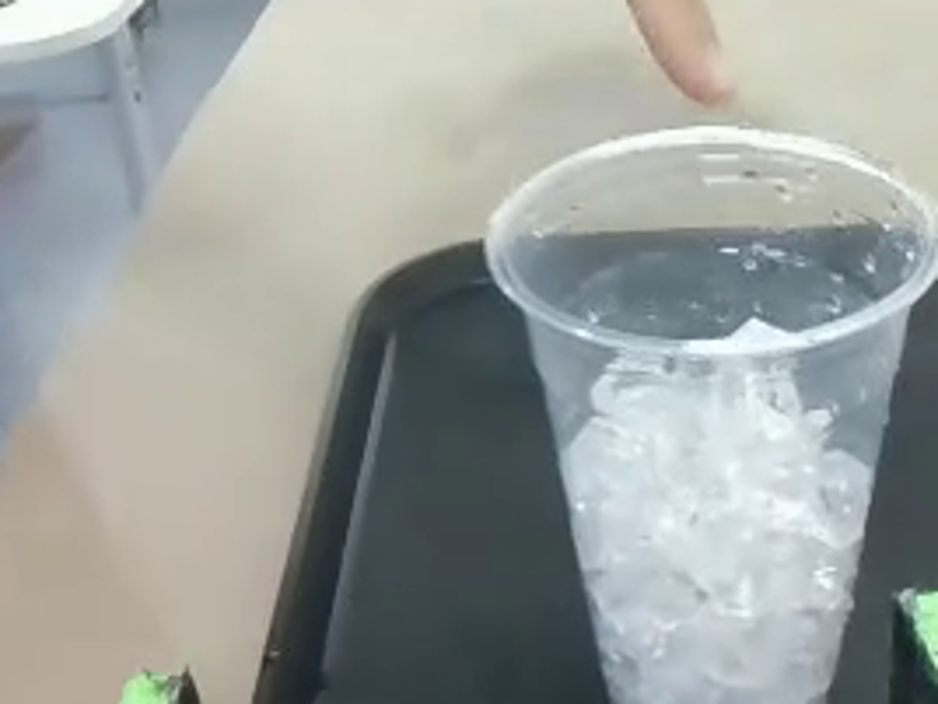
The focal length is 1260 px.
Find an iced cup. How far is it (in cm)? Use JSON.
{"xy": [722, 443], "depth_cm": 23.9}
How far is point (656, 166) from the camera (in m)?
0.281
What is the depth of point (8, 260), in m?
2.464
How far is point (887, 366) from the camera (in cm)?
23.8
